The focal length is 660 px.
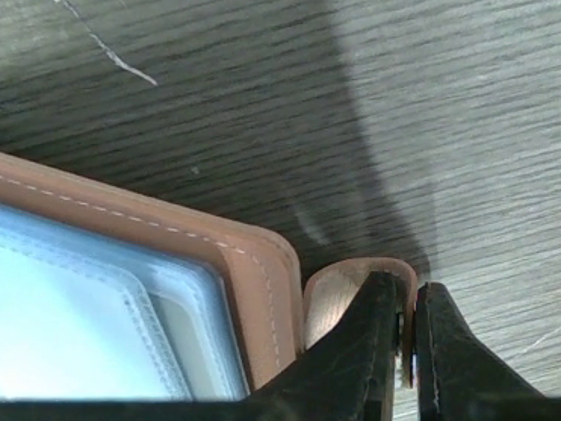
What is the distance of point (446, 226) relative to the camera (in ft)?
0.456

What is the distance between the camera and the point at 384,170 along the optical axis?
12.9cm

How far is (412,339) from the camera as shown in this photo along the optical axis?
0.138 m

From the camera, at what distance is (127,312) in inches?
4.48

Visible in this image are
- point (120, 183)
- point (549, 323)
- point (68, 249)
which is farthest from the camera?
point (549, 323)

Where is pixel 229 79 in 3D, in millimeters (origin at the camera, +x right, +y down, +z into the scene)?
(-8, -22, 115)

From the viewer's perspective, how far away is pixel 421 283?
5.95 inches

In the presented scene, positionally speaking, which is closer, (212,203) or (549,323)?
(212,203)

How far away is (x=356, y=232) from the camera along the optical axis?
140mm

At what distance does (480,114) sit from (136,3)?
0.062 m

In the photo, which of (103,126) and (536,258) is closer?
(103,126)

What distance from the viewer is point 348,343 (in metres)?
0.102

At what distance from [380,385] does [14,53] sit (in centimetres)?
7.6

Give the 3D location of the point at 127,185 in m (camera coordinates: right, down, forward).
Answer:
(-0.027, -0.005, 0.130)

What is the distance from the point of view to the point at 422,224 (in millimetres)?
139

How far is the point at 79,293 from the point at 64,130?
0.028 meters

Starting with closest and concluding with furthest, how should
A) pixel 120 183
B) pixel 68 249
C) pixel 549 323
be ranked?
pixel 68 249, pixel 120 183, pixel 549 323

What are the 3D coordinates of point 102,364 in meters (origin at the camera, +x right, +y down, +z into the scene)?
(-0.032, 0.028, 0.130)

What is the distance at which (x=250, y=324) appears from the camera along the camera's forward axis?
0.377 feet

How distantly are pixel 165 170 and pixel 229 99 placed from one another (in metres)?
0.020

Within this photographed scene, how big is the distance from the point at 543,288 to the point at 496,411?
0.133m

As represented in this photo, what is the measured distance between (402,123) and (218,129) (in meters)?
0.034
